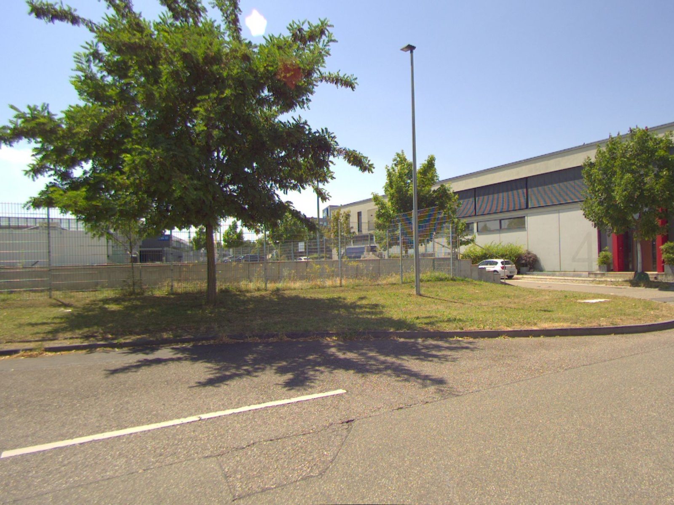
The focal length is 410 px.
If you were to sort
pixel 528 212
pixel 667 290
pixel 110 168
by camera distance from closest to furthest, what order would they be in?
pixel 110 168 < pixel 667 290 < pixel 528 212

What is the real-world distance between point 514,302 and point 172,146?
29.4ft

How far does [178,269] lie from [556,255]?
95.1 ft

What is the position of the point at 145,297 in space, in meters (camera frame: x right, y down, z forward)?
(-4.33, 0.98, 9.76)

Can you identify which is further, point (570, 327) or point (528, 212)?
point (528, 212)

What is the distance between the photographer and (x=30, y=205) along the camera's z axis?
882 cm

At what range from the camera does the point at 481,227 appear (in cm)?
3805

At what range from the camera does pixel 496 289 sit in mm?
13778

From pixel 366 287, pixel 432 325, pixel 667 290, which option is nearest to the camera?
pixel 432 325

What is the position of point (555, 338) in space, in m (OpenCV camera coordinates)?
(3.94, 1.49, 7.18)

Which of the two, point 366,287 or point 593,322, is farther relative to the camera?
point 366,287

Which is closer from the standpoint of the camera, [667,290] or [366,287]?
[366,287]

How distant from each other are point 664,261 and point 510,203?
43.4ft

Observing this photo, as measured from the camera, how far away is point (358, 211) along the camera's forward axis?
5690 cm

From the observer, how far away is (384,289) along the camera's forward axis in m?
12.5

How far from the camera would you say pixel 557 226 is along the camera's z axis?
103ft

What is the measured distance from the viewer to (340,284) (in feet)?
43.2

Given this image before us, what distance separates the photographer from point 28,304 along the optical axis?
28.1 ft

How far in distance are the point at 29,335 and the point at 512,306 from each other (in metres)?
9.77

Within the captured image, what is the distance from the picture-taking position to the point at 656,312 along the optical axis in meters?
9.28

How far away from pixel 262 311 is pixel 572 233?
29.0 m

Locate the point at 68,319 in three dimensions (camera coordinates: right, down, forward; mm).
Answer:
(-4627, 1116, 7522)

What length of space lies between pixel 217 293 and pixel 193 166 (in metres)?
3.21
